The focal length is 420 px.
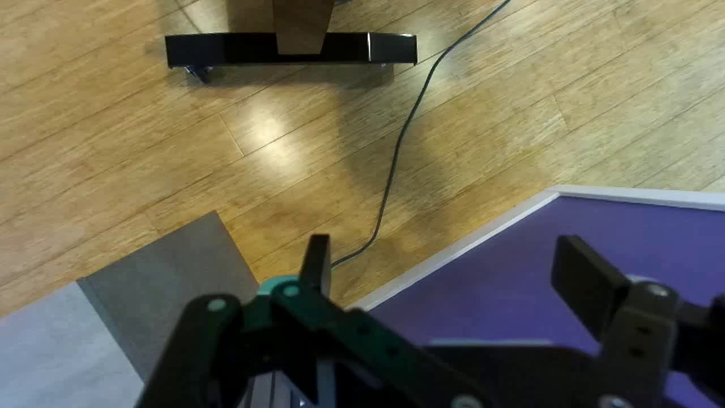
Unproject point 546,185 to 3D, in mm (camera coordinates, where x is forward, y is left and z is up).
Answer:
(1169, -511, 57)

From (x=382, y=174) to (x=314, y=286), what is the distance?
36.80 inches

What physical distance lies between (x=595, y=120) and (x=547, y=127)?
5.94 inches

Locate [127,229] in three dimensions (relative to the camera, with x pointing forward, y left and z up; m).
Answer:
(0.949, 0.541, -0.053)

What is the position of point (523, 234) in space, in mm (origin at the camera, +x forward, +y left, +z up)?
(1036, -396, -71)

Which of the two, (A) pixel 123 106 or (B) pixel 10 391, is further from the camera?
(A) pixel 123 106

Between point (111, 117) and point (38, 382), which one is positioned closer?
point (38, 382)

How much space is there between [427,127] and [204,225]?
599 millimetres

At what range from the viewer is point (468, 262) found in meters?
1.036

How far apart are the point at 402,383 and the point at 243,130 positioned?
96.1 cm

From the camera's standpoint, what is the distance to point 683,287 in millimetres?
608

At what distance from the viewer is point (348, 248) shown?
106.1 centimetres

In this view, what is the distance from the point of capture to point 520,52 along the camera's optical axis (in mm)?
1112

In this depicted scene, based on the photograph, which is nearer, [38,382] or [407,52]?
[38,382]

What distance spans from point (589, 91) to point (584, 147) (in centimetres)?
15.5

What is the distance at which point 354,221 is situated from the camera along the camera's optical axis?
1053 mm

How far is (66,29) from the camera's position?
2.917 feet

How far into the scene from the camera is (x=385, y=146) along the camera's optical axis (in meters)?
1.045

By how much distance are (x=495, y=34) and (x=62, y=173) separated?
1092 mm

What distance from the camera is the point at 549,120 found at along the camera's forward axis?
3.772 ft

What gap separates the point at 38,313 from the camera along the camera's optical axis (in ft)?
1.254
